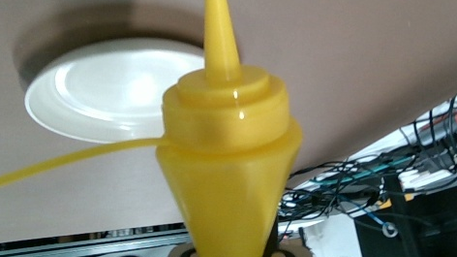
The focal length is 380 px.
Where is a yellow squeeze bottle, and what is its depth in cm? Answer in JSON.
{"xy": [227, 152], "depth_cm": 9.9}
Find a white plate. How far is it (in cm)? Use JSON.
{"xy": [100, 92], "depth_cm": 36.4}
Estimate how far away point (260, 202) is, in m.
0.104
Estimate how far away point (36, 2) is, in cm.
25.4
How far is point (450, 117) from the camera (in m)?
0.594
